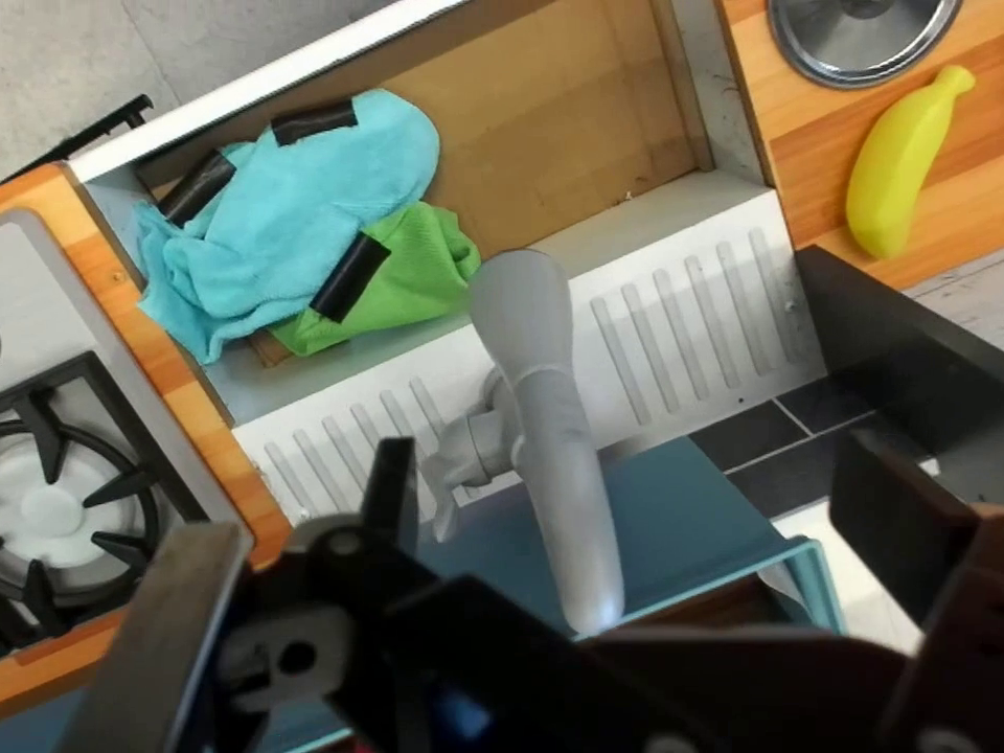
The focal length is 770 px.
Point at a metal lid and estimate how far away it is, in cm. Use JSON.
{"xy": [848, 40], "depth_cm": 36.8}
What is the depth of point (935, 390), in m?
0.32
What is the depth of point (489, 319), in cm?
24.9
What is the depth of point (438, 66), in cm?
45.7
